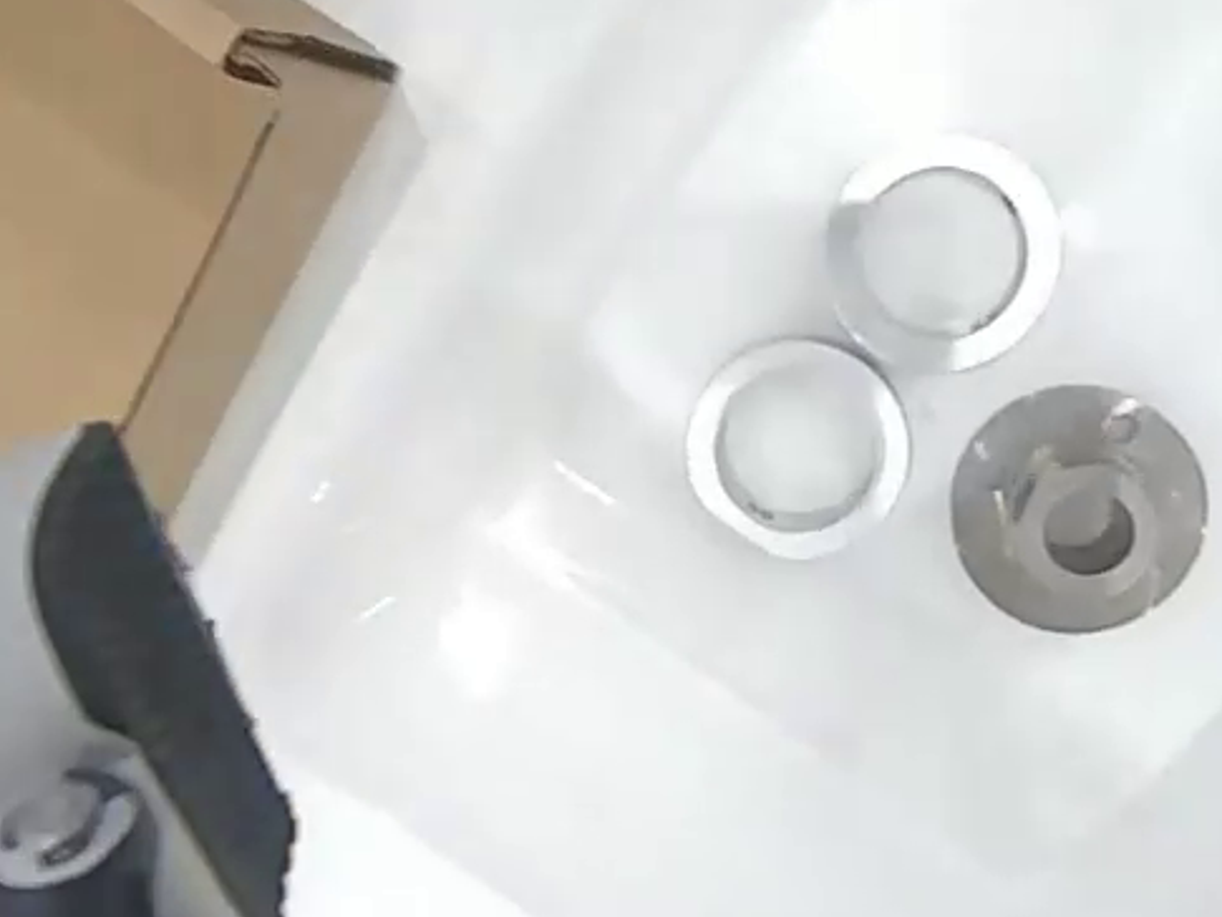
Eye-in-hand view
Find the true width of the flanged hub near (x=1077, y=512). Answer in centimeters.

I'd put it at 5.5 cm.

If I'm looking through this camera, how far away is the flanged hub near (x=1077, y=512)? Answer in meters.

About 0.259 m from the camera.

